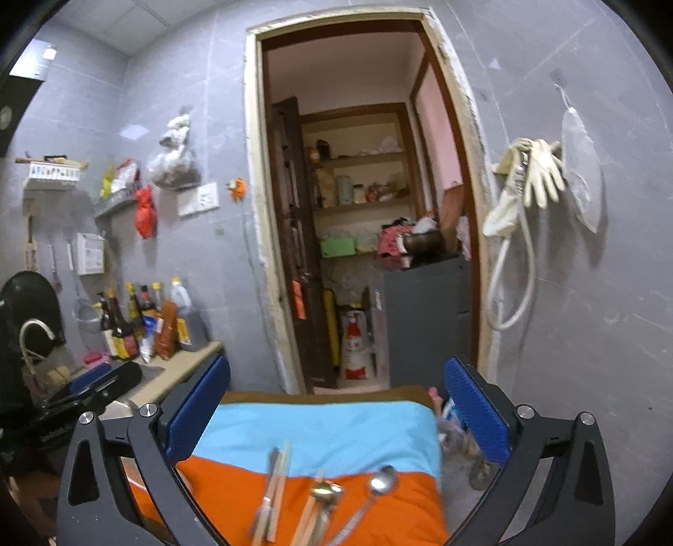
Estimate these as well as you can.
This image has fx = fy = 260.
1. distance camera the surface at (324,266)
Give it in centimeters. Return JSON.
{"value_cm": 203.7}
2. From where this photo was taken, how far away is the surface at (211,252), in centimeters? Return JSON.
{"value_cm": 79.3}
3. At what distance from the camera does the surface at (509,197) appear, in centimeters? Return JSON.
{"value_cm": 57.3}
